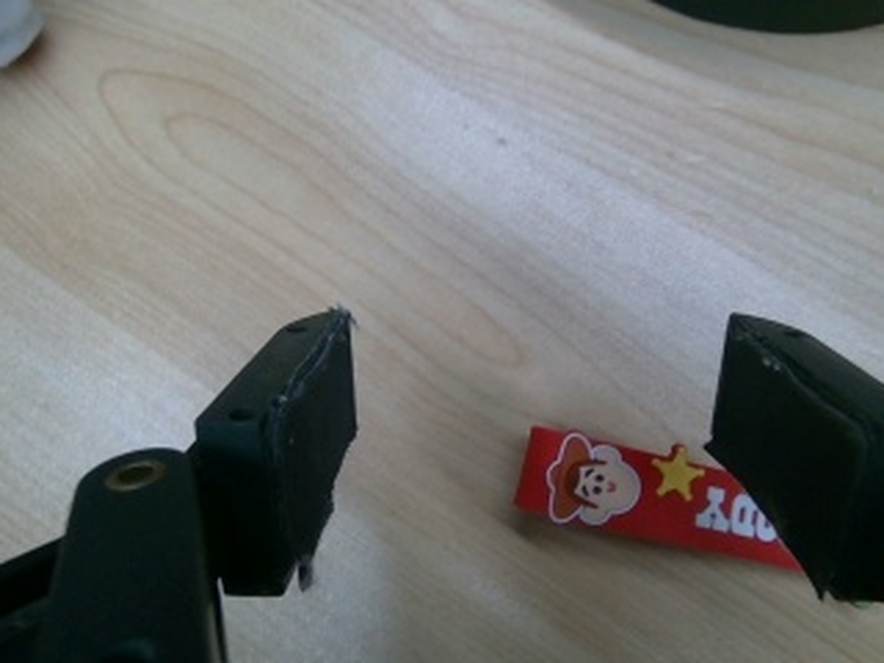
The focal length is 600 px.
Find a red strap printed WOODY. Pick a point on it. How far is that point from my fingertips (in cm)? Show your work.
Where the fingertips would meet: at (532, 377), depth ≈ 11.2 cm
Red strap printed WOODY: at (667, 501), depth ≈ 11.5 cm
Ahead = object depth - fingertip depth = 11.5 - 11.2 = 0.3 cm
Right of the fingertips ≈ 2.6 cm
Down from the fingertips ≈ 2.4 cm
Total distance = √(ahead² + right² + down²) = √(0.3² + 2.6² + 2.4²) = 3.6 cm
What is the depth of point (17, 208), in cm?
14.2
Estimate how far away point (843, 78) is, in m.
0.145
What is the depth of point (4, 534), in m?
0.127
